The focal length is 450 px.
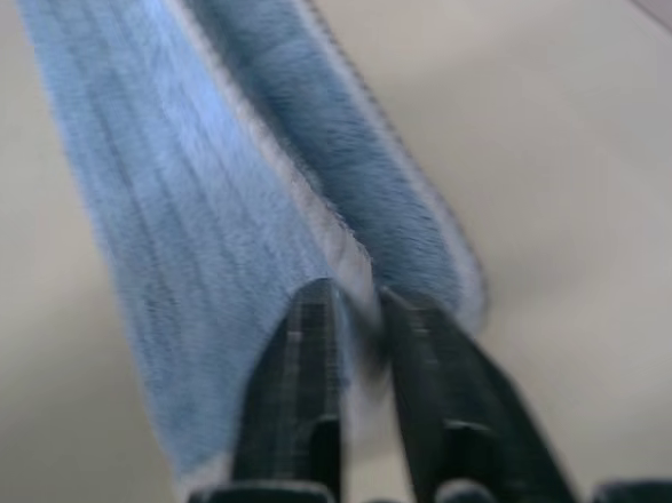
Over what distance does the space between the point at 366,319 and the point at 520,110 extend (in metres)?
0.120

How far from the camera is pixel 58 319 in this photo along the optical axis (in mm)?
153

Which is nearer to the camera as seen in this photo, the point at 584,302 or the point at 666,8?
the point at 584,302

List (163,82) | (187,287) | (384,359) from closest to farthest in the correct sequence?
(384,359) < (187,287) < (163,82)

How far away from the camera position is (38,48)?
188 millimetres

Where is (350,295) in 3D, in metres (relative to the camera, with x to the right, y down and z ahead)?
(0.003, 0.009, 0.097)

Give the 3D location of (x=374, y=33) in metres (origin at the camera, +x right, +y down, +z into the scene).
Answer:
(0.016, -0.088, 0.183)

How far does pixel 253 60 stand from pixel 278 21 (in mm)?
23

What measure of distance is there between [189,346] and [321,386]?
0.241 feet

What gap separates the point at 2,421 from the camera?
0.145 metres

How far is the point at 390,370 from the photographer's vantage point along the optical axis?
3.25 inches

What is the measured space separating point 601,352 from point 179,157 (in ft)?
0.480

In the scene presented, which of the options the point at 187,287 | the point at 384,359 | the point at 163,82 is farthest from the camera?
the point at 163,82

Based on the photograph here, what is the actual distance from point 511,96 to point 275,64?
8.9cm

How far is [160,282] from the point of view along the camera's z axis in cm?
13.4

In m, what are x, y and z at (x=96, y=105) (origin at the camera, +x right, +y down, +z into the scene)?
(-0.093, -0.057, 0.173)

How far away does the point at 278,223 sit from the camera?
0.421 ft

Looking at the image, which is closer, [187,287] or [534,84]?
[187,287]

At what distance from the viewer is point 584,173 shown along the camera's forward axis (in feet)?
0.533

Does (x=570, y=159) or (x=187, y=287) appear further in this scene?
(x=570, y=159)

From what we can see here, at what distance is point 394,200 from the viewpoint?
0.133 metres

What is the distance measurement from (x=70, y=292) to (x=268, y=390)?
0.122m

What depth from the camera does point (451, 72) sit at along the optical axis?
0.578 feet
